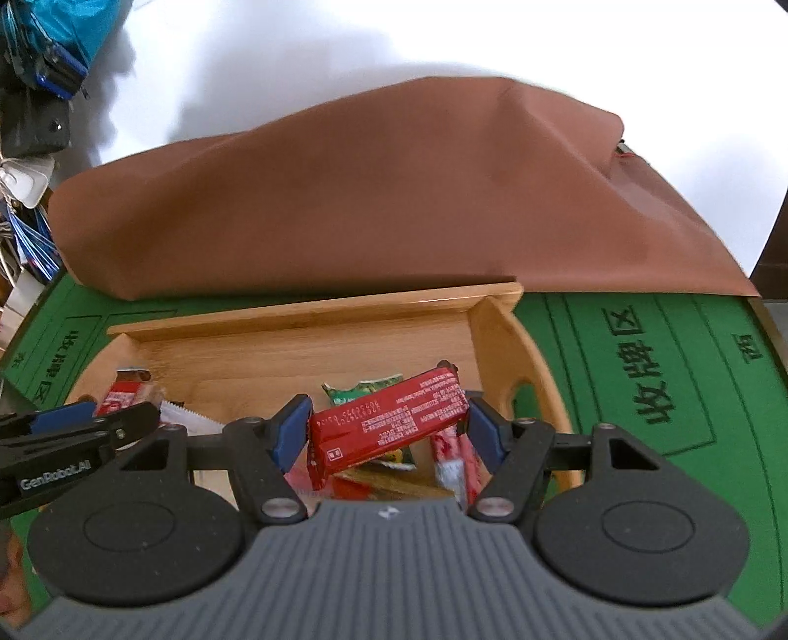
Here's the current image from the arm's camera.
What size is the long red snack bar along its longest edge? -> 6.3 cm
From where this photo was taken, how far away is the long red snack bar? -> 12.7 cm
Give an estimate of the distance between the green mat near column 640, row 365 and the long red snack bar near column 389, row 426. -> 21.5 cm
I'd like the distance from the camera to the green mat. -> 22.8 cm
